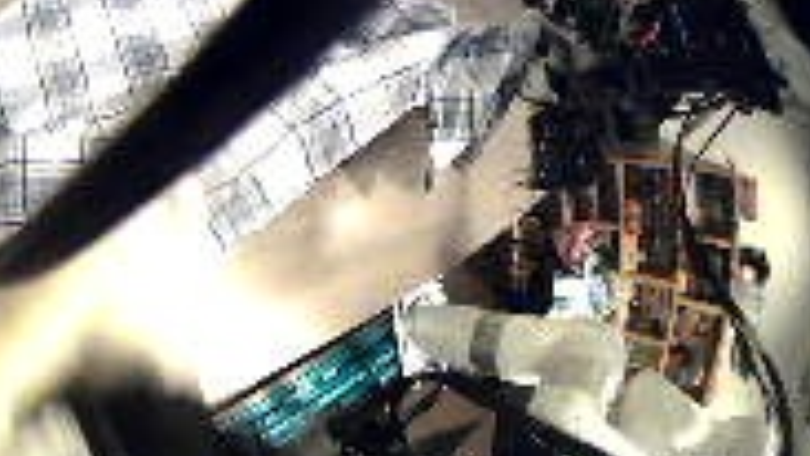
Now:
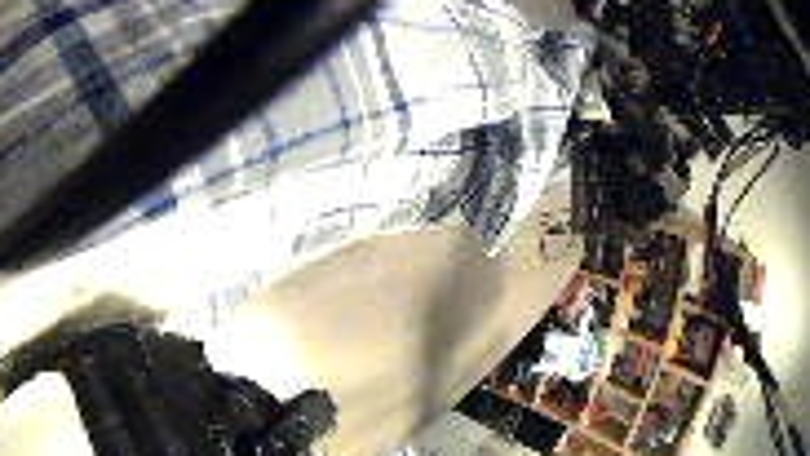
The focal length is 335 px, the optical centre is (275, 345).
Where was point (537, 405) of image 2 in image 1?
hidden
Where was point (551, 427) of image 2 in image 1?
hidden
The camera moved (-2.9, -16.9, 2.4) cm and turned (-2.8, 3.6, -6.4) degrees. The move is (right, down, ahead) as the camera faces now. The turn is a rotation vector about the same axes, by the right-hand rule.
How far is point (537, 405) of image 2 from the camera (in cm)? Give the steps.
Match in image 1: hidden, so can't triangulate
Depth by eye ≈ 208.1 cm
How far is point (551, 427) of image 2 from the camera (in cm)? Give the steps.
Match in image 1: hidden, so can't triangulate
Depth by eye ≈ 207.1 cm
